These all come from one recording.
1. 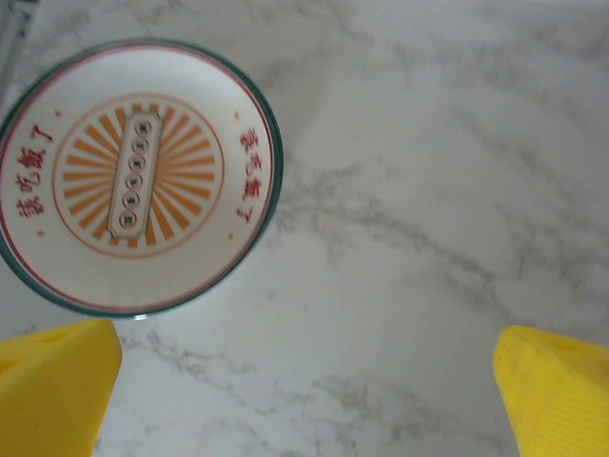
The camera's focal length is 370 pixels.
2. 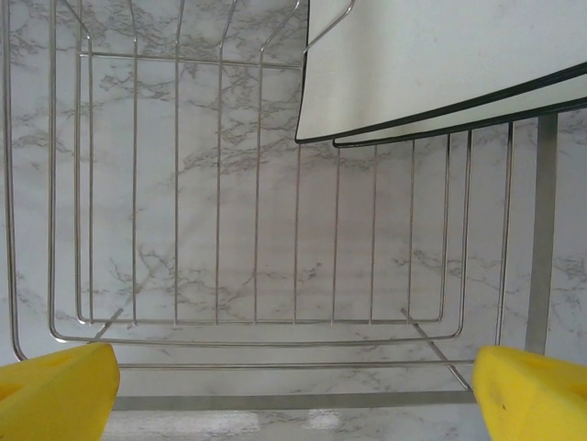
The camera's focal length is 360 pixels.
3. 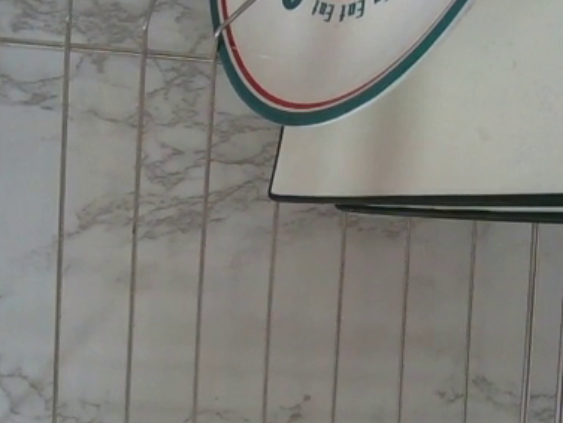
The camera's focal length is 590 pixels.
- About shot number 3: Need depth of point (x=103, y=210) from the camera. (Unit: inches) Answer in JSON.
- {"estimate_in": 10.8}
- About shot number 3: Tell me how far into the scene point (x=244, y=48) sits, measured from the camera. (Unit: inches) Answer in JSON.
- {"estimate_in": 9.4}
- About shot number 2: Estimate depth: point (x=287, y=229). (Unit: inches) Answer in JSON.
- {"estimate_in": 11.8}
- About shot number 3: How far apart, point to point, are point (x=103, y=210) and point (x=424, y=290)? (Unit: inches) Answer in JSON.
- {"estimate_in": 6.2}
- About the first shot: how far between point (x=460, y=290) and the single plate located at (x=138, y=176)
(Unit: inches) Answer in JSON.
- {"estimate_in": 9.7}
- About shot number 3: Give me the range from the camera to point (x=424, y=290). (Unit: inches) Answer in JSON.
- {"estimate_in": 11.2}
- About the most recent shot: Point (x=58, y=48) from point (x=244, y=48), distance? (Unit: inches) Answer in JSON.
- {"estimate_in": 3.7}
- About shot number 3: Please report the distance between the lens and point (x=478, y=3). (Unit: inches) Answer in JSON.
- {"estimate_in": 6.9}
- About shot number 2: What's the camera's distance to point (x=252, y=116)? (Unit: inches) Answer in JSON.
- {"estimate_in": 11.5}
